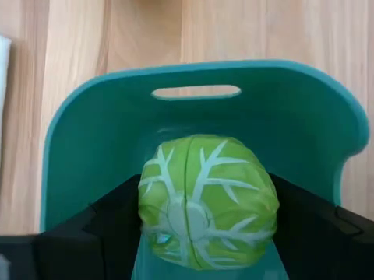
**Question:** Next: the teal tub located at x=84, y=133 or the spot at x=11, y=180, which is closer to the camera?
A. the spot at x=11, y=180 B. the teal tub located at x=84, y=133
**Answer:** B

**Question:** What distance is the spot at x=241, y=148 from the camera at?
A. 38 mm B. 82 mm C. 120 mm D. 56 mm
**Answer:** B

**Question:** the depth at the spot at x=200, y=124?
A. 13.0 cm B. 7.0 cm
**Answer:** A

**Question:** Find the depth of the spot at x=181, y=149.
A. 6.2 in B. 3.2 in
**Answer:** B

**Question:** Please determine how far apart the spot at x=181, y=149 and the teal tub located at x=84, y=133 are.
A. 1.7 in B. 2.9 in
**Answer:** A

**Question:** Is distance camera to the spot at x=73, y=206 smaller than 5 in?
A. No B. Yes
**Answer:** B

